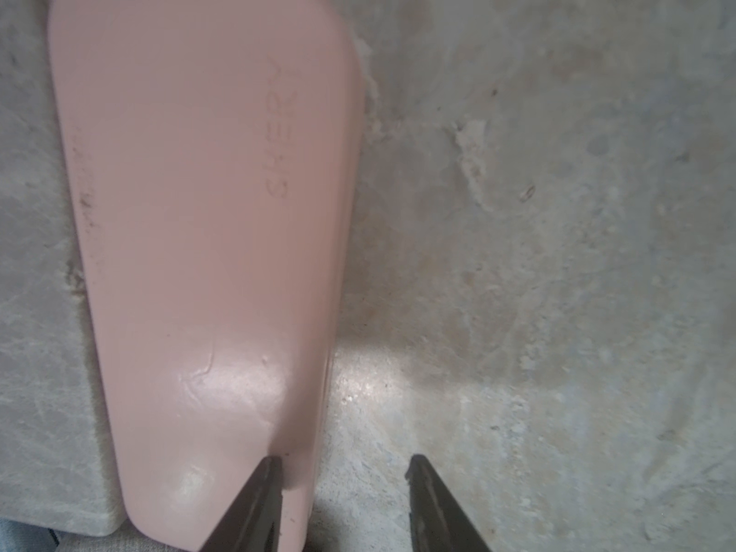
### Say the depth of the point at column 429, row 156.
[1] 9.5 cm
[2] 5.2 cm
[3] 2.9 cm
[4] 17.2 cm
[1] 9.5 cm

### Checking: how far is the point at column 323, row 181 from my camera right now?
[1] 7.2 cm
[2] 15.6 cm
[1] 7.2 cm

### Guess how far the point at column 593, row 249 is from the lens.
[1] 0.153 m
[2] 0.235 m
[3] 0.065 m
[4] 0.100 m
[4] 0.100 m

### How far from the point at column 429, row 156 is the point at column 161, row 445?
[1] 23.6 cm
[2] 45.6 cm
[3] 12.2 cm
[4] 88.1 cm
[3] 12.2 cm

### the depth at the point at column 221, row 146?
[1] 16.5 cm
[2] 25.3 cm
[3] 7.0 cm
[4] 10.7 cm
[3] 7.0 cm

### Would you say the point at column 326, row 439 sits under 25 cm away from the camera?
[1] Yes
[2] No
[1] Yes

